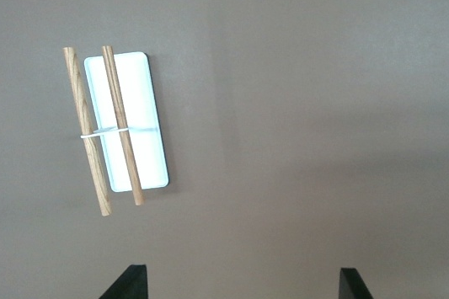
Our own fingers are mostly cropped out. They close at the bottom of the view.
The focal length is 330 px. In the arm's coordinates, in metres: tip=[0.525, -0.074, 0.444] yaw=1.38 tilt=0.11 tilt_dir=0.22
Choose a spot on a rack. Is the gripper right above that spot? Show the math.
Rack: pixel (119, 125)
Going straight down, the gripper lands at: (248, 152)
Gap right in the image ≈ -0.190 m
Gap up in the image ≈ 0.062 m
Image right, in the arm's axes = (cos(yaw), sin(yaw)) = (cos(1.38), sin(1.38)) = (0.190, 0.982)
Image up, in the arm's axes = (-sin(yaw), cos(yaw)) = (-0.982, 0.190)
Move = gap right · image right + gap up · image up = -0.190 · (0.190, 0.982) + 0.062 · (-0.982, 0.190) = (-0.097, -0.175) m
Goal = tip + move = (0.525, -0.074) + (-0.097, -0.175) = (0.428, -0.249) m
Length of the move = √((-0.097)² + (-0.175)²) = 0.200 m
Lined up (within 0.02 m)? 0.200 ≥ 0.02, so no
